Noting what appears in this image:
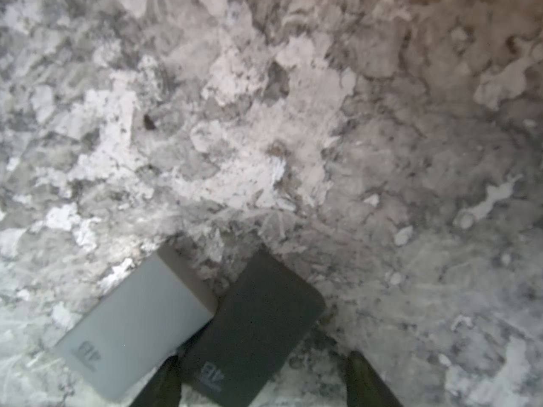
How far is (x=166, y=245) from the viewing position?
0.087 metres

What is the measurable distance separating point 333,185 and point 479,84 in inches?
1.92

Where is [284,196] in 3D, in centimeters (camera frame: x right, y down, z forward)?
(0.4, -0.2, 8.8)

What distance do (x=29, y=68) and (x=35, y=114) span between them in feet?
0.039

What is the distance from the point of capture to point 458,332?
9.6 cm

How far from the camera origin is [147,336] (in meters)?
0.085

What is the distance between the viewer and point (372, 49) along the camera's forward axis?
0.082 m

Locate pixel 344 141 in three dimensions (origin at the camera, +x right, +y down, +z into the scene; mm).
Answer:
(21, -17, 86)

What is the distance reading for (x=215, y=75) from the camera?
83 mm

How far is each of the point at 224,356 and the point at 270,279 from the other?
0.091 feet

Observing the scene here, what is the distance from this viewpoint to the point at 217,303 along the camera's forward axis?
0.090 meters

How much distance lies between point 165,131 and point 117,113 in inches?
0.58

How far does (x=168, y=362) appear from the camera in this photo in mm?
87

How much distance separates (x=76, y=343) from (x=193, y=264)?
41 millimetres

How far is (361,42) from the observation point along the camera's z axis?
0.082 m

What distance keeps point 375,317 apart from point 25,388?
12.4 cm

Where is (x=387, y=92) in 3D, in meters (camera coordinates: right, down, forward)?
(0.033, -0.030, 0.084)

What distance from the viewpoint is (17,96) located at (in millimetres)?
83
